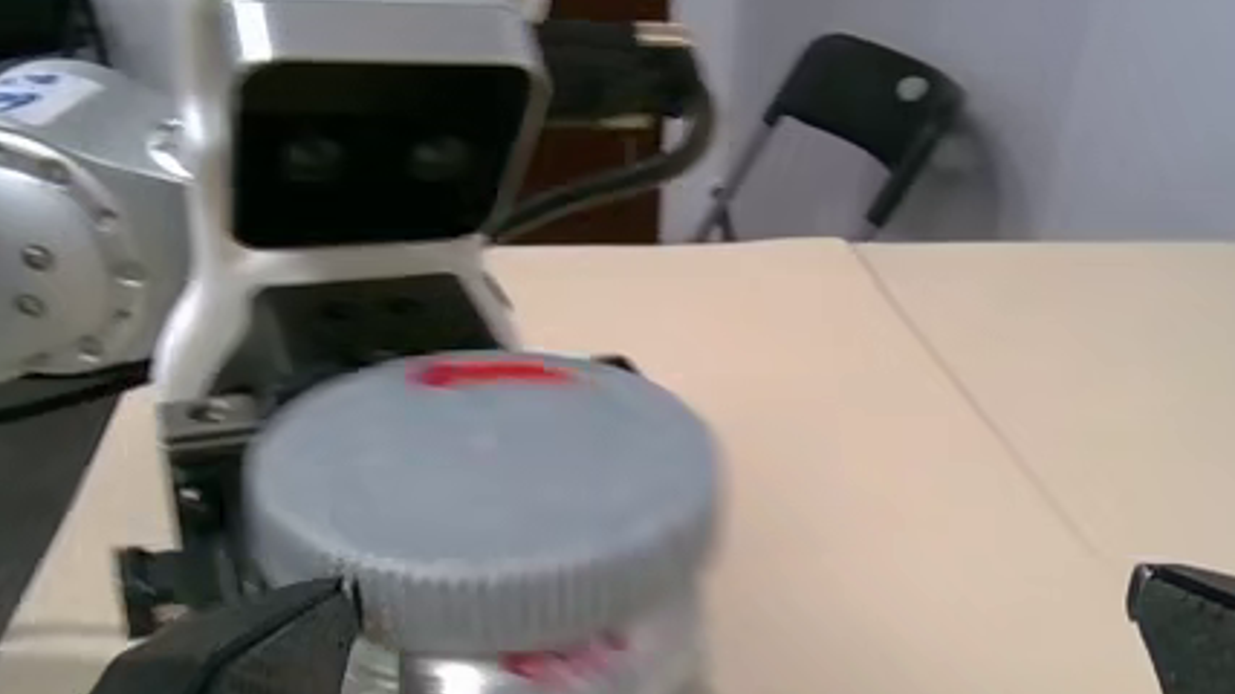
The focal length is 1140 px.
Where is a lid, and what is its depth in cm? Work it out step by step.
Position in the image: (513, 498)
Opposite edges: (247, 515), (715, 489)
Apparent span = sqrt((715 - 247)**2 + (515 - 489)**2) = 469 px
Physical span ~ 4.8 cm
Depth = focal length * physical span / apparent span = 1140 * 4.8 / 469 = 11.7 cm
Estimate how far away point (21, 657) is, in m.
0.36
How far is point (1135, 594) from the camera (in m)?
0.10
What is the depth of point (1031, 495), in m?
0.48
